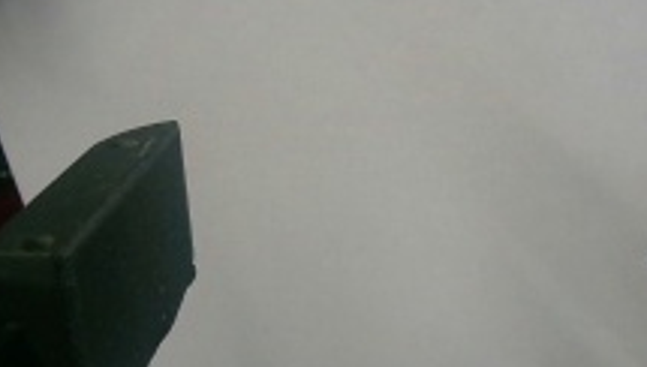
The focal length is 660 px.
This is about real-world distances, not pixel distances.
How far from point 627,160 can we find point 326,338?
98mm

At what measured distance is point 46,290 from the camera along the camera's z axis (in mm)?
71

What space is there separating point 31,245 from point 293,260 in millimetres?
137

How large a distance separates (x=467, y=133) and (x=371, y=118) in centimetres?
3.4

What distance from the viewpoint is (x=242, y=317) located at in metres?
0.205

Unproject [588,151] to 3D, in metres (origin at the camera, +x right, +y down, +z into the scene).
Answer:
(0.075, -0.009, 0.180)

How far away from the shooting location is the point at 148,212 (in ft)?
0.290

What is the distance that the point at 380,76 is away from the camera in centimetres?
22.5

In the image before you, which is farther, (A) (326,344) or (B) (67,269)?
(A) (326,344)

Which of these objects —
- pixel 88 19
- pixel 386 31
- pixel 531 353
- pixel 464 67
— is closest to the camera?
pixel 531 353

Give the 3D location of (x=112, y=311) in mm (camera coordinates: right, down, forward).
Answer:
(-24, 15, 79)

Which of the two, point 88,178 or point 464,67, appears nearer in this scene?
point 88,178

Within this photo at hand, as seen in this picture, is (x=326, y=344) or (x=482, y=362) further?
(x=326, y=344)

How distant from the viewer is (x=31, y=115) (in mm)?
299

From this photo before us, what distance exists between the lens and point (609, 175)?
17.4cm

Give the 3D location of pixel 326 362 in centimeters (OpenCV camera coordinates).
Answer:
(0.1, 5.0, 18.6)

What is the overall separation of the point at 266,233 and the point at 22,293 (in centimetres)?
14.5

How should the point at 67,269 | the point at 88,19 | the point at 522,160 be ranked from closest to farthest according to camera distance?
the point at 67,269
the point at 522,160
the point at 88,19

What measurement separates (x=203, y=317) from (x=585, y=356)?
0.116 metres

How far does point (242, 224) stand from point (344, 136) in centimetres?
4.5

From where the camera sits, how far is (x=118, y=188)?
8.3cm

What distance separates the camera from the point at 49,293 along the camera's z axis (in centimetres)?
7.1

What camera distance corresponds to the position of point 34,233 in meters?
0.074
